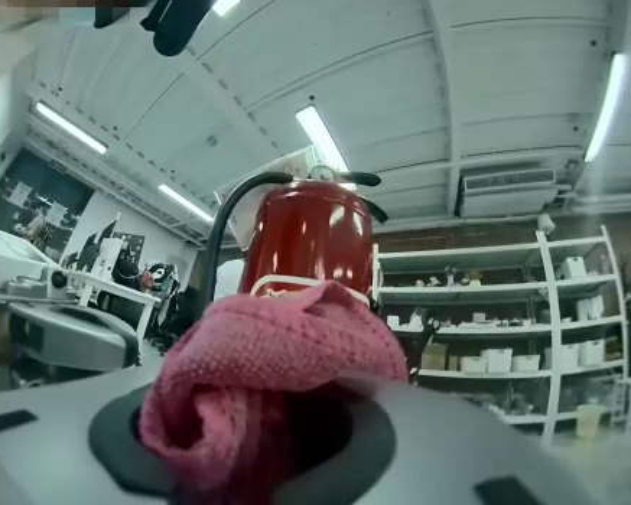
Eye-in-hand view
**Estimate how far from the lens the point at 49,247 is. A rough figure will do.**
About 95 in from the camera.

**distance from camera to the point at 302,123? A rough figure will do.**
Maybe 74 in.

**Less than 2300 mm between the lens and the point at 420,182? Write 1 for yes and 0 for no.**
0

